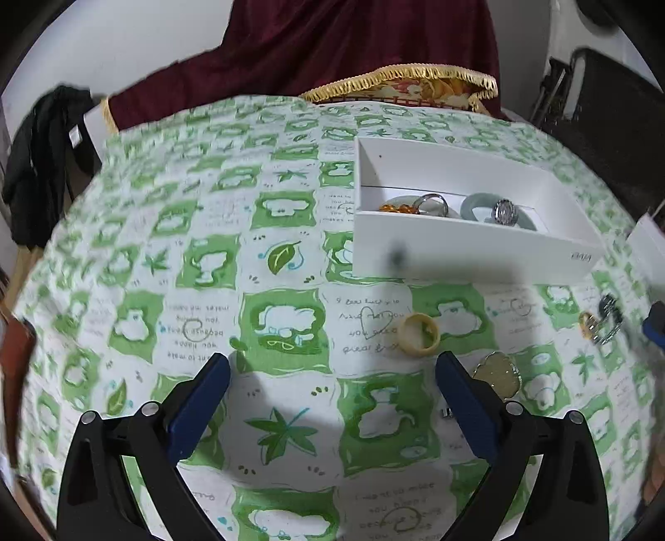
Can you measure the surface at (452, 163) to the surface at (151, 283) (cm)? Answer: 23.4 cm
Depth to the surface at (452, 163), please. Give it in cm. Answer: 16.8 cm
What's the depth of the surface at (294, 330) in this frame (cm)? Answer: 12.2 cm
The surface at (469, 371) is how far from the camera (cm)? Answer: 10.8 cm
